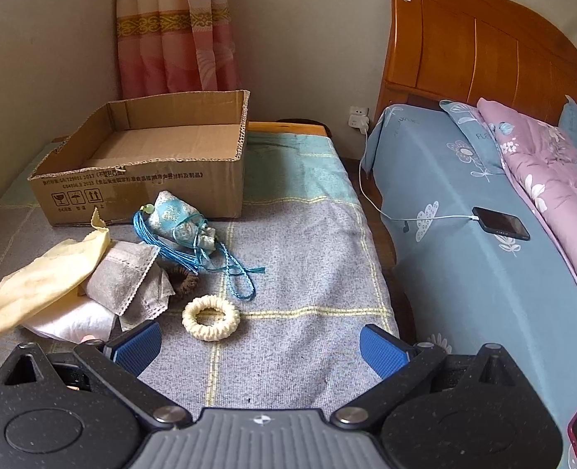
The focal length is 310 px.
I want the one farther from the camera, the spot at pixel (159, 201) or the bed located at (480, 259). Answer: the bed located at (480, 259)
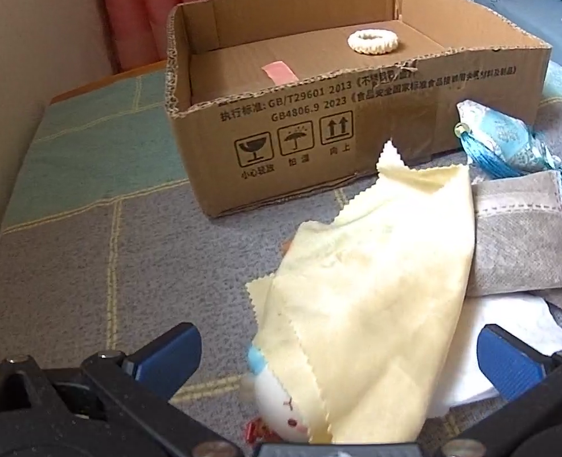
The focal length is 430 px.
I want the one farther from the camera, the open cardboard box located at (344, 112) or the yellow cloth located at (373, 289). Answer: the open cardboard box
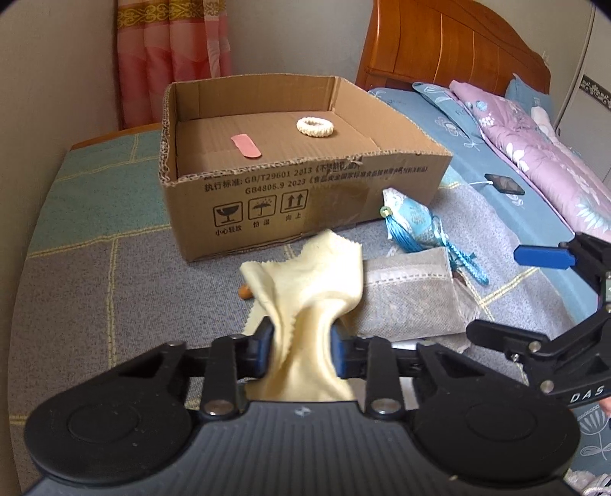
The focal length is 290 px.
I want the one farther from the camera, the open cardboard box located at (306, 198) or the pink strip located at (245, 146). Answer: the pink strip
